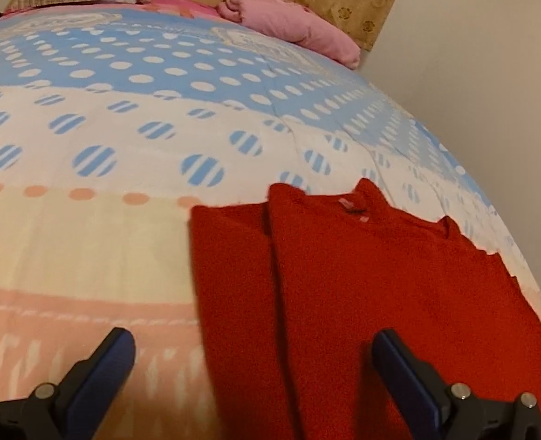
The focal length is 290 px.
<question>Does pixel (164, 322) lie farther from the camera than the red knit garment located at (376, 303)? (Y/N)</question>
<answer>N</answer>
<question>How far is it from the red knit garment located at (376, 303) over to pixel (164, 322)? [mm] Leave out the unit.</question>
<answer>113</answer>
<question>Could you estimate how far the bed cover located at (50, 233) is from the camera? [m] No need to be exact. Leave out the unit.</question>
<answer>0.11</answer>
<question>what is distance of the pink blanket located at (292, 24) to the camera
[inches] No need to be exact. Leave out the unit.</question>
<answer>34</answer>
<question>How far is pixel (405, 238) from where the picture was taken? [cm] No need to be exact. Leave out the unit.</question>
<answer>22</answer>
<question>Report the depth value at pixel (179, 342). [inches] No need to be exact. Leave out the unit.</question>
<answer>4</answer>
